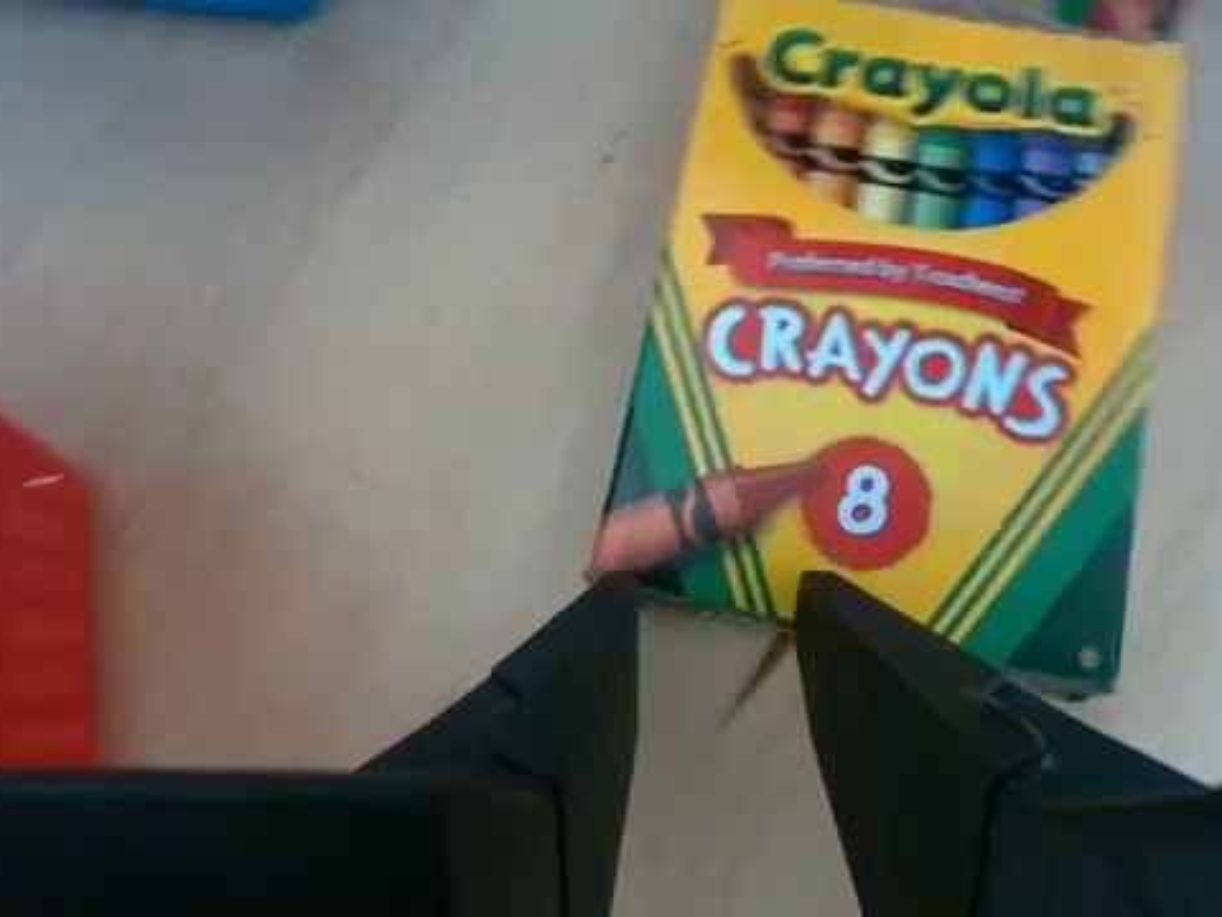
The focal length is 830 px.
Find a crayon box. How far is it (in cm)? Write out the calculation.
Position in the image: (884, 424)
Opposite edges: (653, 306), (1150, 372)
Size in the image = sqrt((1150 - 653)**2 + (372 - 306)**2) = 501 px
Real size ~ 6.9 cm
Depth = focal length * real size / size in the image = 830 * 6.9 / 501 = 11.4 cm
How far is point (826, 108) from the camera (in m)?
0.12
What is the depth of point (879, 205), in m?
0.12
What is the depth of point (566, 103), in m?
0.14
